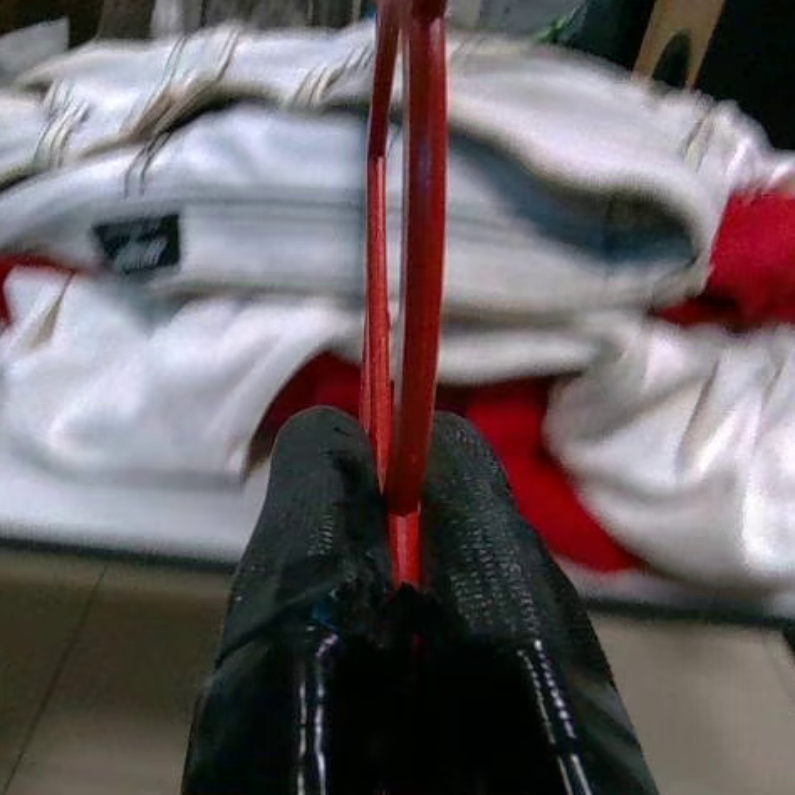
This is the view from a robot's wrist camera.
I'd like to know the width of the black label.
about 2.2 cm
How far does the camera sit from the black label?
about 25.9 cm
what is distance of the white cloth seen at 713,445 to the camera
about 21.8 cm
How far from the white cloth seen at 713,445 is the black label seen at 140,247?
about 21.5 cm
